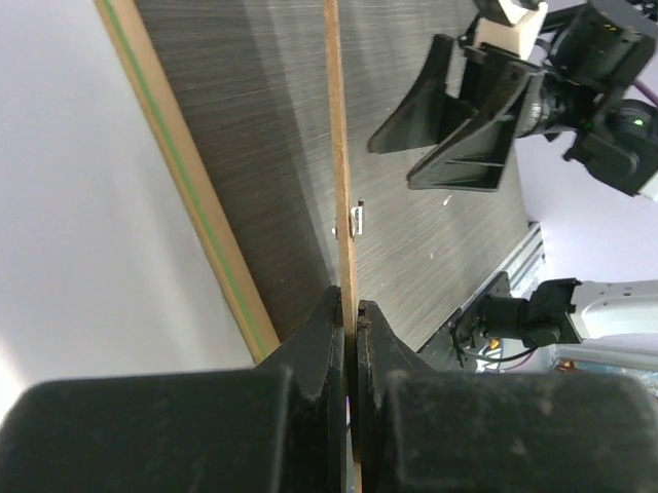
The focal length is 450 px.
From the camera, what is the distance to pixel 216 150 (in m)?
0.35

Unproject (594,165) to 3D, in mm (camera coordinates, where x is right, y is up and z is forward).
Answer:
(246, 75, 390)

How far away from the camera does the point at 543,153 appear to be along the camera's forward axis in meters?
0.82

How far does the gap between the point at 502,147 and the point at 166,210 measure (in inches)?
10.29

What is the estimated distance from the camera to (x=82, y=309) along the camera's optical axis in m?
0.28

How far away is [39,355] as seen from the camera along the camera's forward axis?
26.9 cm

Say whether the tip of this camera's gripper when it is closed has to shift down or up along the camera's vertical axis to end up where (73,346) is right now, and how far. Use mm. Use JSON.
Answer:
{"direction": "down", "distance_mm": 42}

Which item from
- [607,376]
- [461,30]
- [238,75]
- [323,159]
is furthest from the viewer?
[461,30]

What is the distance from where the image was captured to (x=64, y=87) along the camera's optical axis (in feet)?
0.92

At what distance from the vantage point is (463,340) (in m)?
0.62

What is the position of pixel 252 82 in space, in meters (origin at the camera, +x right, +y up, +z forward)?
(-0.063, 0.137, 0.377)

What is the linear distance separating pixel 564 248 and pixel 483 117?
26.12 inches

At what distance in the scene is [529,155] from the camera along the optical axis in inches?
32.96

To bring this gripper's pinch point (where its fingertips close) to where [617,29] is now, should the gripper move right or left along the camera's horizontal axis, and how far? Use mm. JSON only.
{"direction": "right", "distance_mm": 219}

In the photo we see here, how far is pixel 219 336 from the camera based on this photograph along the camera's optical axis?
1.154 ft

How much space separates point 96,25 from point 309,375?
30.5 cm

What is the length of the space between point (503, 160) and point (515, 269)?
1.608 feet

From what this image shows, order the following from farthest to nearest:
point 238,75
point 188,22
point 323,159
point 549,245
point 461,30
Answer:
1. point 549,245
2. point 461,30
3. point 323,159
4. point 238,75
5. point 188,22

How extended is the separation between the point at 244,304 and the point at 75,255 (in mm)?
120

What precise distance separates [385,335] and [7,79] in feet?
0.90

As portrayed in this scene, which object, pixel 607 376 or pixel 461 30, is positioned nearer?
pixel 607 376

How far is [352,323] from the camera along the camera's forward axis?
10.9 cm

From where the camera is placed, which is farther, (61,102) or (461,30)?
(461,30)

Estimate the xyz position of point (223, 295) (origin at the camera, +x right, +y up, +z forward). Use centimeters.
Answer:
(-8.2, -3.8, 35.6)

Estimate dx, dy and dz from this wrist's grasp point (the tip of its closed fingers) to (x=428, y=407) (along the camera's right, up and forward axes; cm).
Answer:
(-0.2, 0.7, -11.7)

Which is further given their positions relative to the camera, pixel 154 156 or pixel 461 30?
pixel 461 30

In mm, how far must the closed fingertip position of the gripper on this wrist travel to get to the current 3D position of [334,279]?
296
